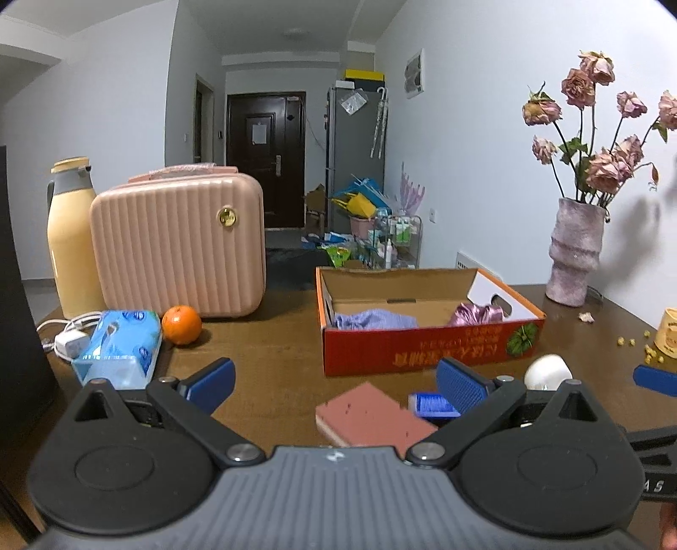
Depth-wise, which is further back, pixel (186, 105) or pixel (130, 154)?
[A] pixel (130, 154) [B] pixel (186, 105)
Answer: [B] pixel (186, 105)
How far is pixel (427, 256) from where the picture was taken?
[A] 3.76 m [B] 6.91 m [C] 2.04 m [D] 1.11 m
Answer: [C] 2.04 m
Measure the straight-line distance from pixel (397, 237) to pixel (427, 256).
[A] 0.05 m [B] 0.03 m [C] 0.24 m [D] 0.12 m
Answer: [C] 0.24 m
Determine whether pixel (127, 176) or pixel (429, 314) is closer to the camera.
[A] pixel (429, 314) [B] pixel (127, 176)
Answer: [A] pixel (429, 314)
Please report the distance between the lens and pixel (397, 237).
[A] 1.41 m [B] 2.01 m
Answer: [B] 2.01 m
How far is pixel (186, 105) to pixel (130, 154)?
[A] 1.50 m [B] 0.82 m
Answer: [B] 0.82 m
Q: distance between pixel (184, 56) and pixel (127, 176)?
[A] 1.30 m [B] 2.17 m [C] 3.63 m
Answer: [A] 1.30 m
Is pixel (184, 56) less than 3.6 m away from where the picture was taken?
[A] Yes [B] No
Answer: [A] Yes
